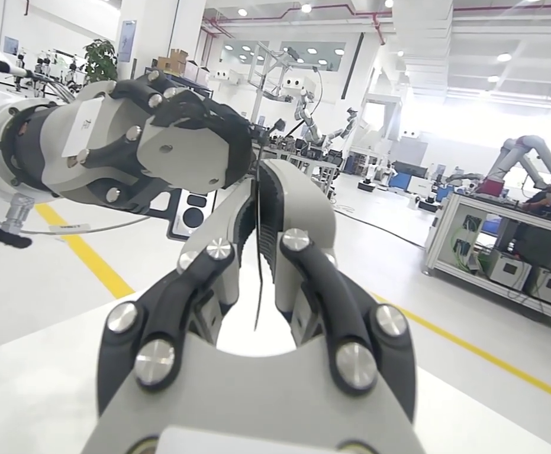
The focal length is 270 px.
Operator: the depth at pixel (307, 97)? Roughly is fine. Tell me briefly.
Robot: About 3.9 m.
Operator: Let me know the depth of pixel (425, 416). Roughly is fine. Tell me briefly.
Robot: 0.5 m from the camera.
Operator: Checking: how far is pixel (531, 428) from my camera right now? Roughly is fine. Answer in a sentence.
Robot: It's about 1.5 m away.
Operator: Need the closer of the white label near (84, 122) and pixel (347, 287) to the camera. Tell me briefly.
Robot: Pixel (347, 287), by the look of it.
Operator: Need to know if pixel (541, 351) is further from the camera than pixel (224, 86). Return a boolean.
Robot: False
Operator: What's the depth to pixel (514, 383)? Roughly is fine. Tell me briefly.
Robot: 1.8 m.
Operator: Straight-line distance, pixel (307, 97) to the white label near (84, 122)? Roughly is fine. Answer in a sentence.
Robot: It comes to 4.3 m.
